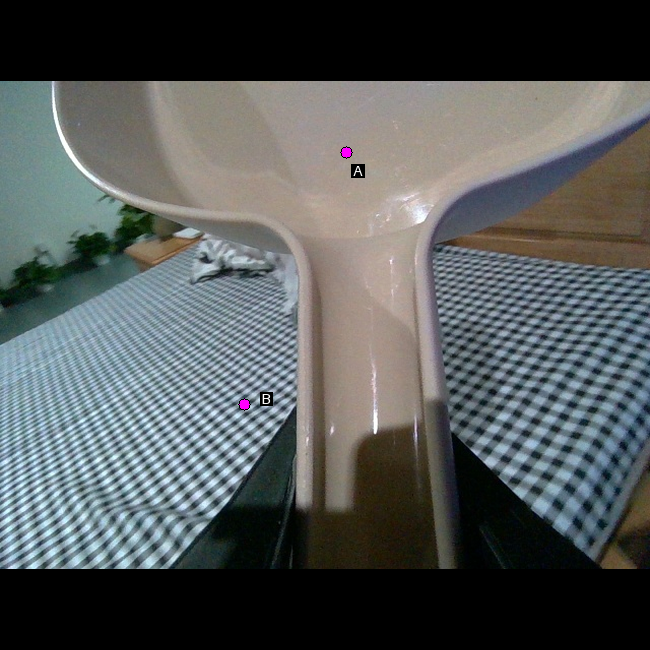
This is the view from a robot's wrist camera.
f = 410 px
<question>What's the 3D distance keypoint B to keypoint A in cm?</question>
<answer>50.1 cm.</answer>
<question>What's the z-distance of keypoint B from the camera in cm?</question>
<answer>61.6 cm.</answer>
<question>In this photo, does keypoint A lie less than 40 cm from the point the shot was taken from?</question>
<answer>Yes.</answer>
